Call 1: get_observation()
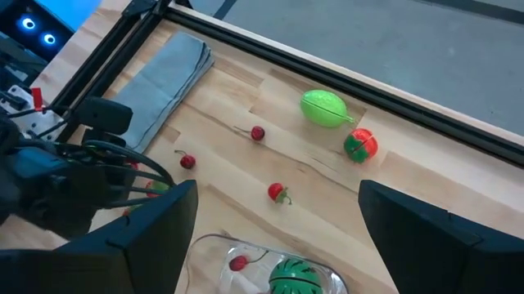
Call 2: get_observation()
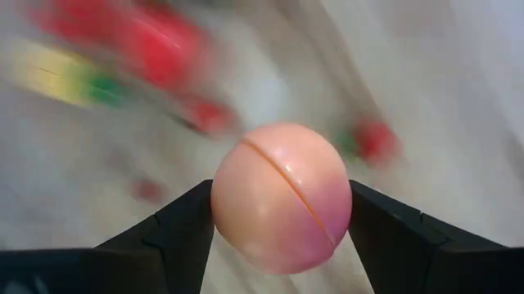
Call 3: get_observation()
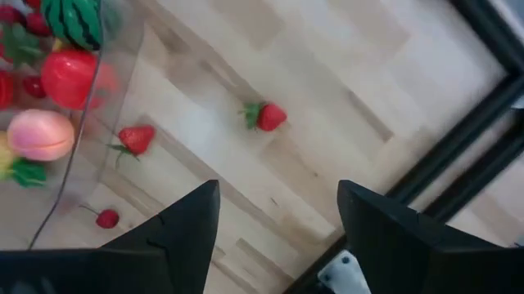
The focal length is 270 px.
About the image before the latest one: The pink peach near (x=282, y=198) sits 7 cm from the camera.
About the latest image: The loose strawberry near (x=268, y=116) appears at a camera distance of 28 cm.
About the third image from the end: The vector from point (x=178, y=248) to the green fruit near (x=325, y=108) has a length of 32 cm.
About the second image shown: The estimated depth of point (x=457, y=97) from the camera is 20 cm.
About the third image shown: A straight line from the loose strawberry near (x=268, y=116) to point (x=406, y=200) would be 20 cm long.
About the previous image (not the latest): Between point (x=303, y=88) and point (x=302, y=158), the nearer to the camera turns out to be point (x=302, y=158).
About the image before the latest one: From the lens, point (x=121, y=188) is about 29 cm away.
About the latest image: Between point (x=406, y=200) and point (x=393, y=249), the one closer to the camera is point (x=393, y=249).
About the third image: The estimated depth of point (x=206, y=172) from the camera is 31 cm.
